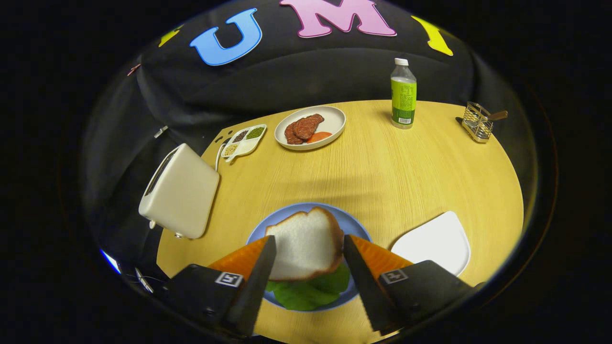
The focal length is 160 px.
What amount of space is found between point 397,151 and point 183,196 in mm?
476

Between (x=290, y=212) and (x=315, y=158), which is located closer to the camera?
(x=290, y=212)

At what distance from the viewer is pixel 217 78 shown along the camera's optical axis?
435 millimetres

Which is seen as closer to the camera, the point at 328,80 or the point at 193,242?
the point at 193,242

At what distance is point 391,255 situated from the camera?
96 millimetres

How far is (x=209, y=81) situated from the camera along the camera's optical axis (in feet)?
1.452

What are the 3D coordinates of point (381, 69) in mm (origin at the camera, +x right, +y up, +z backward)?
(252, 446, -380)

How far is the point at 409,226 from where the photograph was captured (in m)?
0.206

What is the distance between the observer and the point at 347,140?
1.208ft

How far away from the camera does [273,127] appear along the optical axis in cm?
50.7

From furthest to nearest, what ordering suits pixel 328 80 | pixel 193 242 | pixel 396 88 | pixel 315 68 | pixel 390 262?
pixel 328 80 > pixel 315 68 > pixel 193 242 > pixel 396 88 > pixel 390 262

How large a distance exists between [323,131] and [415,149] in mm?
243

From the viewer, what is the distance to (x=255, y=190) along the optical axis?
0.340 metres

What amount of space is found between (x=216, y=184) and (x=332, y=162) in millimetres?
303

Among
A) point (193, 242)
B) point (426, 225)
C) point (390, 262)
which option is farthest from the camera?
point (193, 242)

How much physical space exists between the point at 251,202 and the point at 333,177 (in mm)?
184

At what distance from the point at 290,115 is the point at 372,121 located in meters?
0.253

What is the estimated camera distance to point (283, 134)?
17.20 inches

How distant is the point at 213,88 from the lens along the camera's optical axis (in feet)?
1.574

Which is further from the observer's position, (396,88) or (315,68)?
(315,68)

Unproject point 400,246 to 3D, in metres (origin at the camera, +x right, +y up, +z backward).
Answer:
(0.136, -0.118, -0.187)

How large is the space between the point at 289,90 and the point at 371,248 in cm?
62.0

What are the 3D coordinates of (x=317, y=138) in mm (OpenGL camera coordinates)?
(19, 117, -387)
